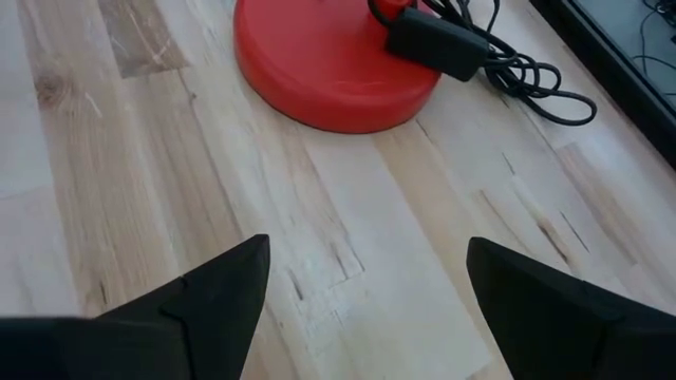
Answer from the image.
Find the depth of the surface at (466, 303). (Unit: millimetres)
191 mm.

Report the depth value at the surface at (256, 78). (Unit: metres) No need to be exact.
0.21 m.

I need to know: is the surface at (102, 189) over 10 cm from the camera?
Yes.

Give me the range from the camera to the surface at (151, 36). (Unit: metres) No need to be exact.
0.22 m.

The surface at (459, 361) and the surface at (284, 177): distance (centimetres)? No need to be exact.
14 cm.

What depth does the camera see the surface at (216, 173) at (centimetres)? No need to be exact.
19 cm.

